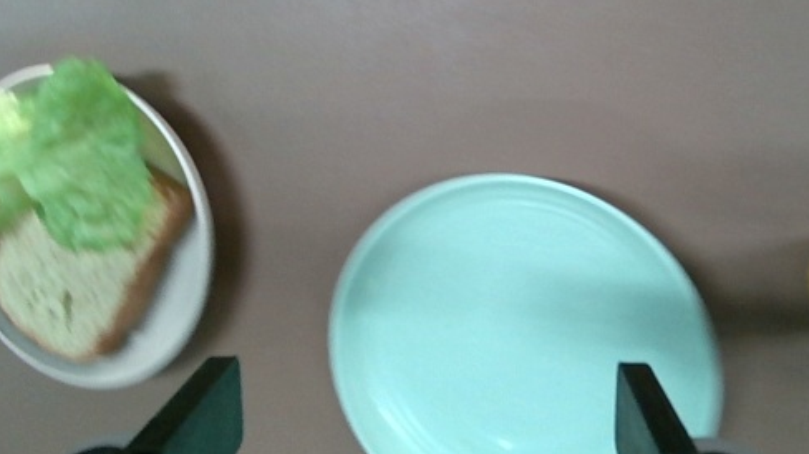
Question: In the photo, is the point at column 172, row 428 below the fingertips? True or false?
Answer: True.

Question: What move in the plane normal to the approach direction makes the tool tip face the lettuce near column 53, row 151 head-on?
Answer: Go 227 mm to the left and 31 mm up.

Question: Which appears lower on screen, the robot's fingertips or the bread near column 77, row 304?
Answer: The robot's fingertips are lower in the picture.

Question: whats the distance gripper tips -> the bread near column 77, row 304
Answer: Estimated at 335 mm.

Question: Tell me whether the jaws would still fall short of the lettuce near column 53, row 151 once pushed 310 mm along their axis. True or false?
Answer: False.

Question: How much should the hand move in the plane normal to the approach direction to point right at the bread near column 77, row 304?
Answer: Aligning the claw with the bread near column 77, row 304 in the gripper's frame takes 236 mm to the left and 68 mm down.

